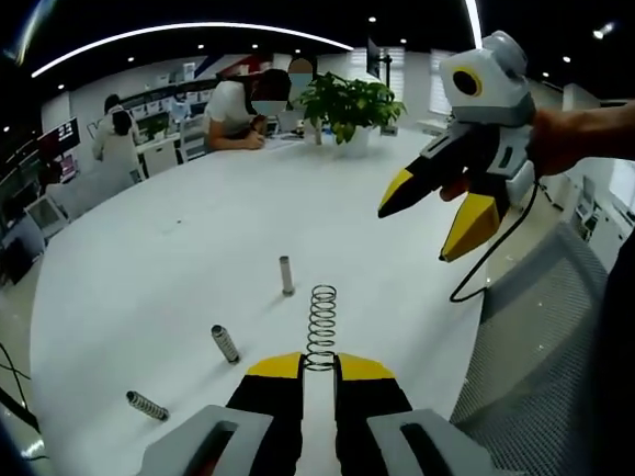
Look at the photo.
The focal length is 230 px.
In the real scene, the surface at (222, 280) and the surface at (513, 337) are separated by 40.5 centimetres, point to point.
The surface at (161, 162) sits deeper in the scene than the surface at (246, 95), by 127.4 centimetres.
The segment joining the surface at (205, 403) and the surface at (246, 95) has a length of 124.0 centimetres.
The distance of the surface at (161, 162) from the surface at (254, 165) is about 232.6 centimetres.
Seen from the camera, the surface at (500, 259) lies at a depth of 158.6 centimetres.
The camera sees the surface at (222, 280) at a depth of 31.6 centimetres.
Between the surface at (254, 165) and the surface at (205, 403), the object deeper in the scene is the surface at (254, 165).
The photo places the surface at (513, 337) at a depth of 18.7 centimetres.
